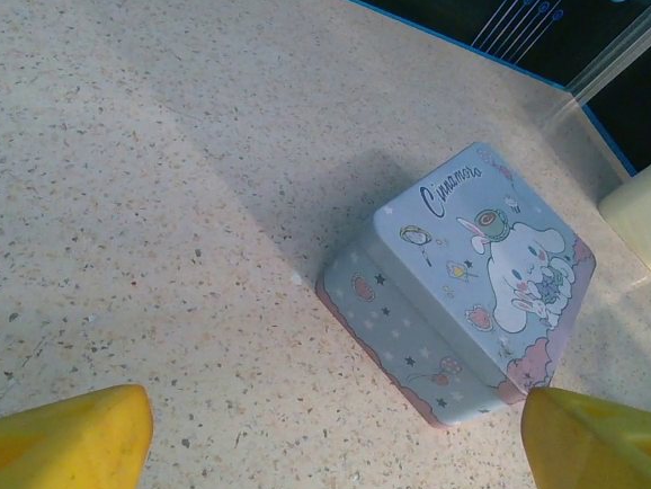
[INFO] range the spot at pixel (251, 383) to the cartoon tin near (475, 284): 13.3 centimetres
